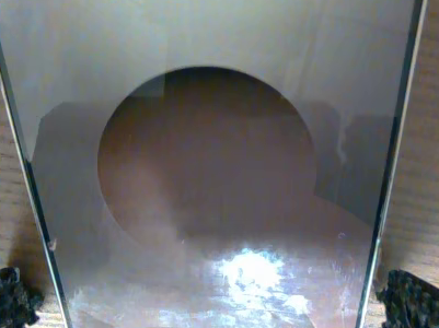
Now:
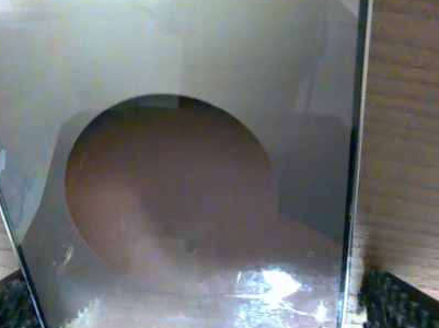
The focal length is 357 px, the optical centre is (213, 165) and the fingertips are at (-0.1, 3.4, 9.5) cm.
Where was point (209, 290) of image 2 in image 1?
[235, 269]
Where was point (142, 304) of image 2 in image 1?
[166, 283]
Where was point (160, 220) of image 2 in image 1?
[188, 197]
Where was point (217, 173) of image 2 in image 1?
[259, 152]
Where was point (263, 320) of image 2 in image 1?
[287, 301]
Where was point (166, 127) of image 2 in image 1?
[208, 101]
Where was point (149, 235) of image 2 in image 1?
[174, 212]
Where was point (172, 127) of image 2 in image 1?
[214, 101]
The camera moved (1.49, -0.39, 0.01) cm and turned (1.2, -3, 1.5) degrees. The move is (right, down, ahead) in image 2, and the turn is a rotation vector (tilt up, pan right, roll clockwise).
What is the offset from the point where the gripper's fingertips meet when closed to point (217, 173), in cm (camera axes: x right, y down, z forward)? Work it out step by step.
Same point in image 1: (259, 152)
Lens distortion: small
Without the rotation = (259, 152) rotated by (-1.2, 3, -1.5) degrees = (278, 158)
Shift in x = 278 - 217 = 61 px
Pixels from centre = 278 - 213 = 65 px
Depth = (focal length × move right - pixels from centre × move ahead) / shift = (357 × 1.49 - 65 × 0.01) / 61 = (531.93 - 0.65) / 61 = 531.28 / 61 = 8.7 cm
Right of the camera = (x - centre x) × depth / focal length = (217 - 213) × 8.7 / 357 = 0.1 cm
Down from the camera = (y - centre y) × depth / focal length = (173 - 165) × 8.7 / 357 = 0.2 cm
Offset = (right, down, depth) - fingertips = (0.1, 0.2, 8.7) - (-0.1, 3.4, 9.5) = (0.2, -3.2, -0.8) cm
Between the fingers? no
